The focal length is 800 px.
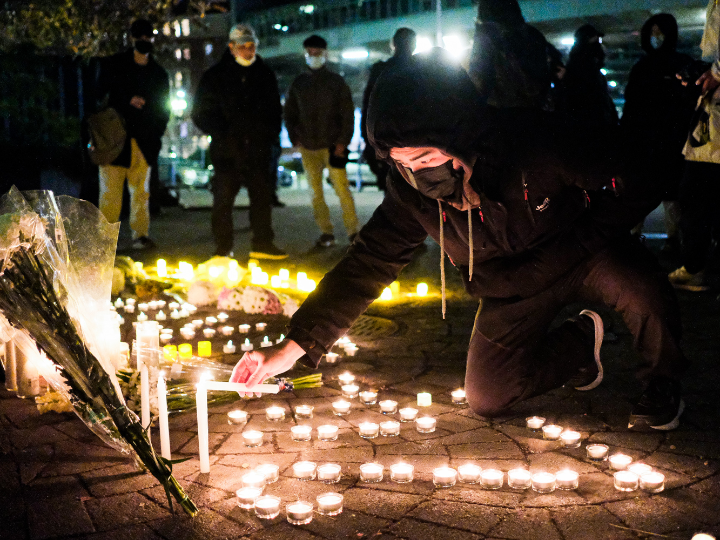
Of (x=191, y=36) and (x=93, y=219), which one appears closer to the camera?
(x=93, y=219)

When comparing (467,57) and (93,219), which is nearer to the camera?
(93,219)

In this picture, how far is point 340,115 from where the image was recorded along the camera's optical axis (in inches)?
347

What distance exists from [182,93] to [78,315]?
49871mm

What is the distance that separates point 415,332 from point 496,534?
279 centimetres

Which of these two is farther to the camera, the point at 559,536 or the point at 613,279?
the point at 613,279

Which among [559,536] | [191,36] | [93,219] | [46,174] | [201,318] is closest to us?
[559,536]

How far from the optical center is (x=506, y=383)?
3.51 meters

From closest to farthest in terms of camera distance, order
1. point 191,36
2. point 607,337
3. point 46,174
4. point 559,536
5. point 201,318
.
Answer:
point 559,536 → point 607,337 → point 201,318 → point 46,174 → point 191,36

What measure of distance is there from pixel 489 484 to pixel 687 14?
18.6 meters

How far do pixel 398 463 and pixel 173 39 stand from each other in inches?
655

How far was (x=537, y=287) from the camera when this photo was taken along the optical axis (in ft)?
11.1

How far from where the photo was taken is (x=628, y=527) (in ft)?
8.44

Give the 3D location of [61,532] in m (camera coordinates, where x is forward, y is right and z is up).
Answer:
(2.61, -0.97, -0.85)

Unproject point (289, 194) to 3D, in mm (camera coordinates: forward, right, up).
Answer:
(19312, -1708, 1821)

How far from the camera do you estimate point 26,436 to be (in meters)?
3.47

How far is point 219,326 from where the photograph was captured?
5568 millimetres

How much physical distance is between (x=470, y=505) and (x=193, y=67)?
60.5 m

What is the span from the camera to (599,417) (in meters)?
3.64

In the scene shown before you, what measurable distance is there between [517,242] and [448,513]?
1.14m

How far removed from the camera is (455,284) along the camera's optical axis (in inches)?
271

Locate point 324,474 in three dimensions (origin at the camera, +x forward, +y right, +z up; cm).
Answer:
(299, -13, -77)

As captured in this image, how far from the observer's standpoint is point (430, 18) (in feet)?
86.5
